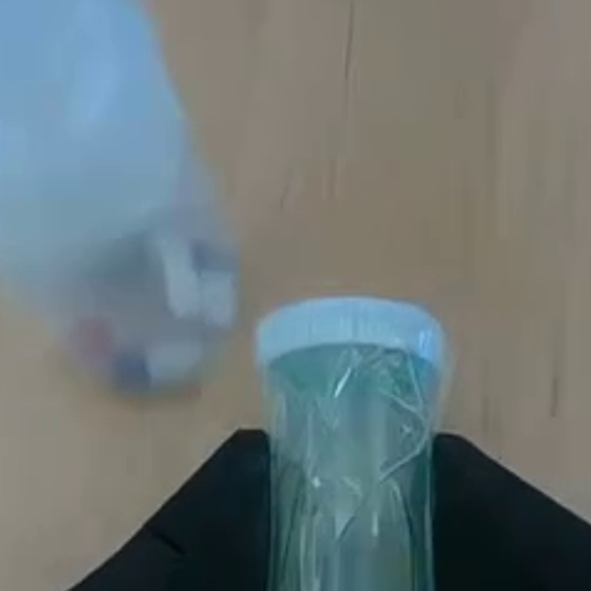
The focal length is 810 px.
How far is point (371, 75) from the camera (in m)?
0.162
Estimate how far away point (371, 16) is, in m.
0.168
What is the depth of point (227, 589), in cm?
6.5
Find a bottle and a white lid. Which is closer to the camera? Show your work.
Bottle: at (28, 117), depth ~ 8.7 cm
White lid: at (333, 319), depth ~ 10.7 cm
Comparison: 8.7 < 10.7
Closer: bottle
